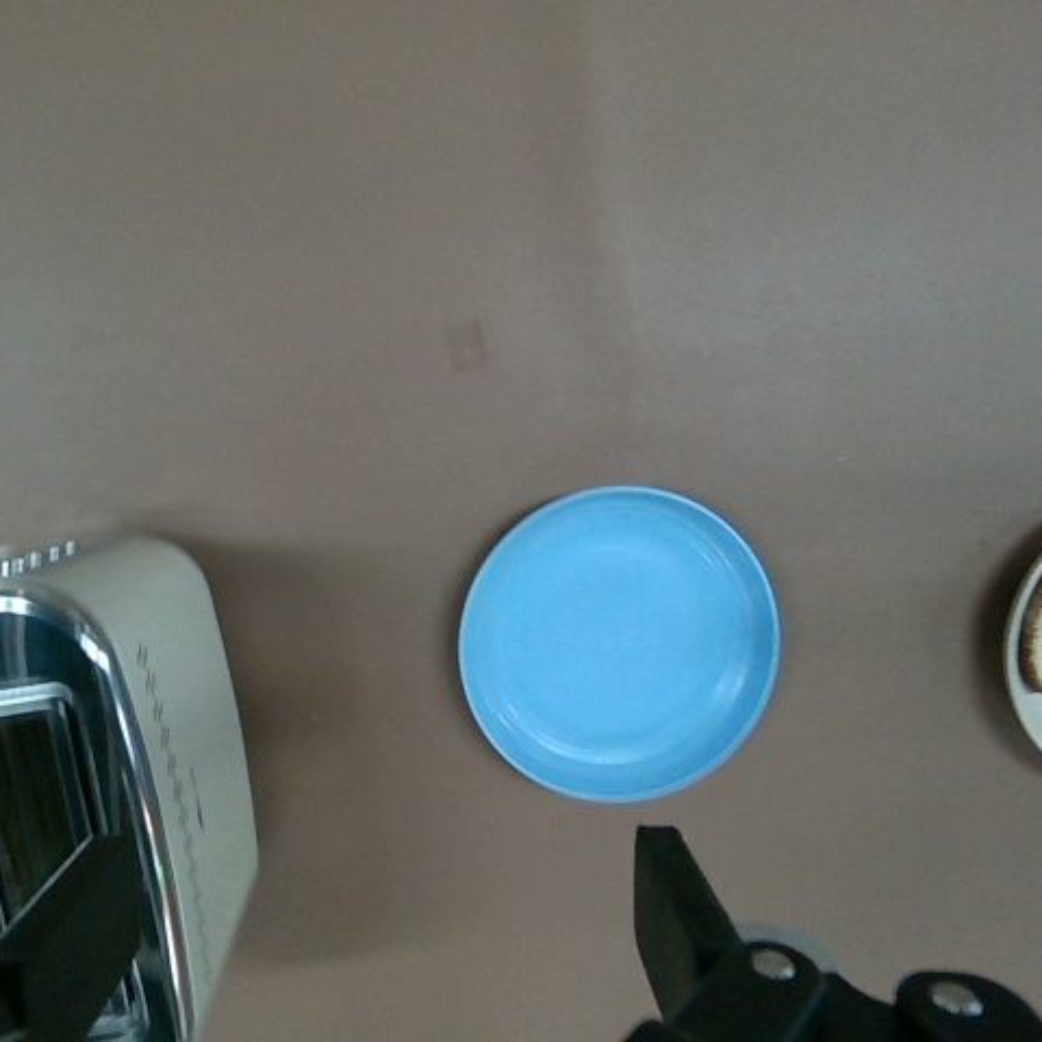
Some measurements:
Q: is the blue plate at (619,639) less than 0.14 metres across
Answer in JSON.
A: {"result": false}
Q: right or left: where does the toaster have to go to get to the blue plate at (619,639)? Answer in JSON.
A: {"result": "right"}
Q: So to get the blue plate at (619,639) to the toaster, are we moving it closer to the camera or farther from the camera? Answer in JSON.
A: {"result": "closer"}
